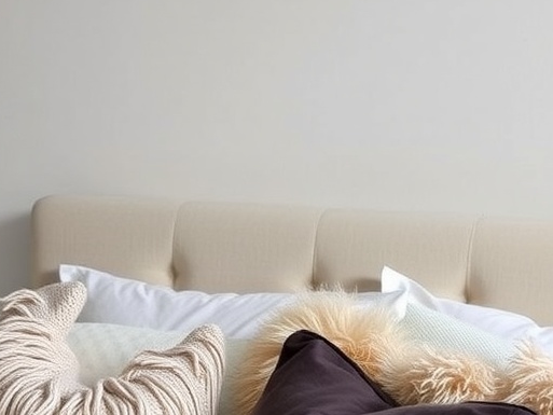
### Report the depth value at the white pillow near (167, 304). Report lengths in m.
3.87 m

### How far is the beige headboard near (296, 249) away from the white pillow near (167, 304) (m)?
0.30 m

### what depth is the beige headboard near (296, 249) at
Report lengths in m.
3.95 m

